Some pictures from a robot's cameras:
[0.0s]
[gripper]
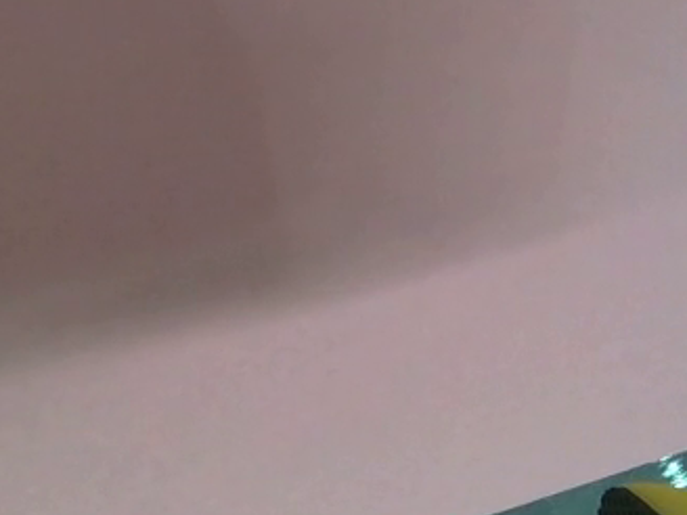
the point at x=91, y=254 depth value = 0.10 m
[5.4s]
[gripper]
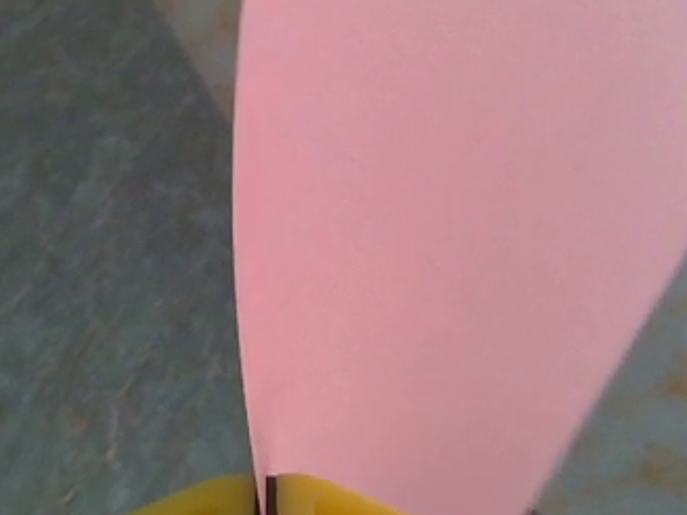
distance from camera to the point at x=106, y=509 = 0.44 m
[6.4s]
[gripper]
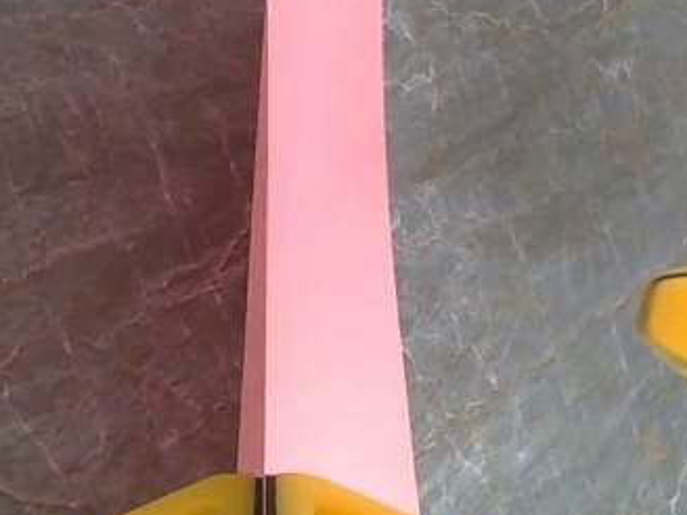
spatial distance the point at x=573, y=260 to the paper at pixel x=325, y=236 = 0.13 m
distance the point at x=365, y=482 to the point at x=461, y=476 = 0.05 m
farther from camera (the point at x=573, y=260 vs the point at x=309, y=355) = the point at x=573, y=260
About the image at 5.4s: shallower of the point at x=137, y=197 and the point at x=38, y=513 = the point at x=38, y=513
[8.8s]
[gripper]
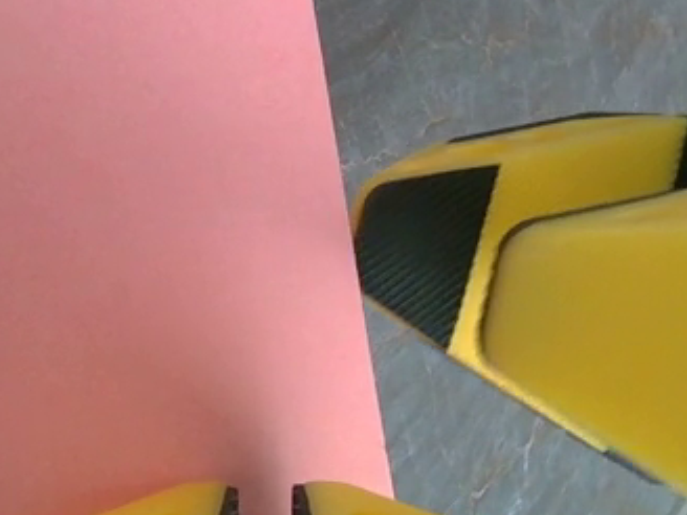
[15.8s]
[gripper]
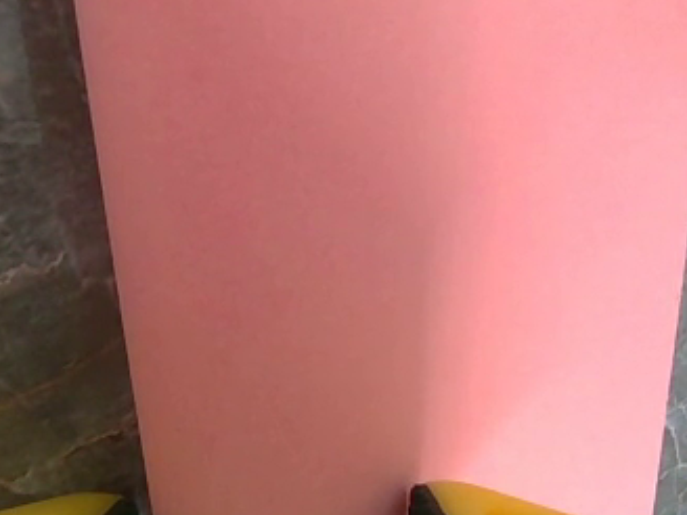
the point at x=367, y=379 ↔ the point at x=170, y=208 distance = 0.03 m
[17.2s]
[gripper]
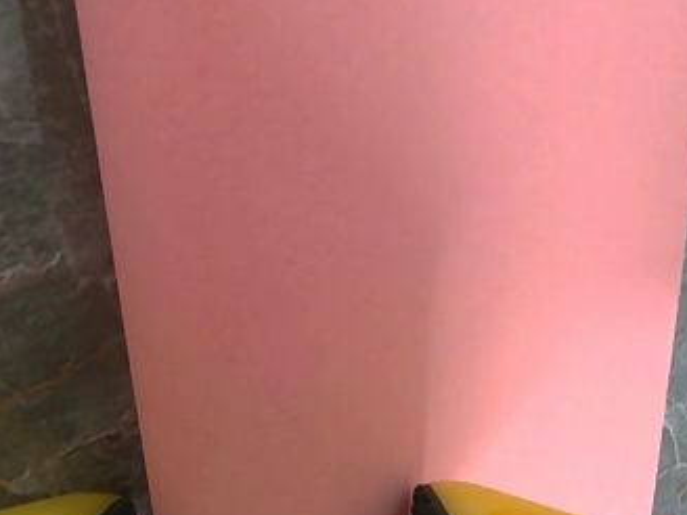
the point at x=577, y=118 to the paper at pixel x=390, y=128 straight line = 0.03 m
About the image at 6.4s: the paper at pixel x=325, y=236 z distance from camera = 0.23 m
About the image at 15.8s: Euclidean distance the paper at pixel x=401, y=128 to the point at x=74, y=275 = 0.04 m
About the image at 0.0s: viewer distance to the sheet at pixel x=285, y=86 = 0.10 m
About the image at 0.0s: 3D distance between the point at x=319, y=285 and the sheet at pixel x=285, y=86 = 0.03 m
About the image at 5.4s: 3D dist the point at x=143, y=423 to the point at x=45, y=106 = 0.22 m
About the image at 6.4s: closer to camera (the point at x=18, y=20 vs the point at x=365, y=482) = the point at x=18, y=20
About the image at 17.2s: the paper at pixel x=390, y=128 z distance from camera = 0.08 m
